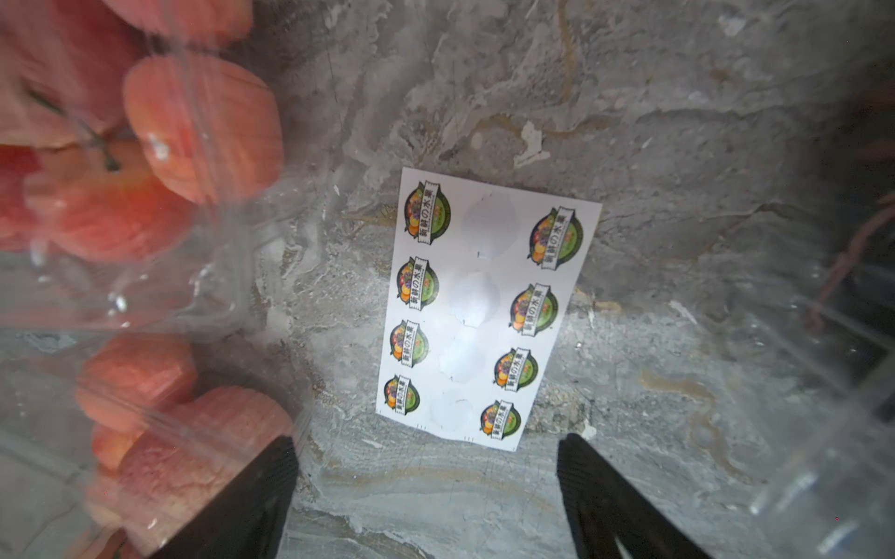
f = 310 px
- open gripper how much for the sticker sheet? Roughly is fine.
- Approximately 75 mm.
- What's the real length of the sticker sheet, longest dimension? Roughly is fine.
- Approximately 120 mm.
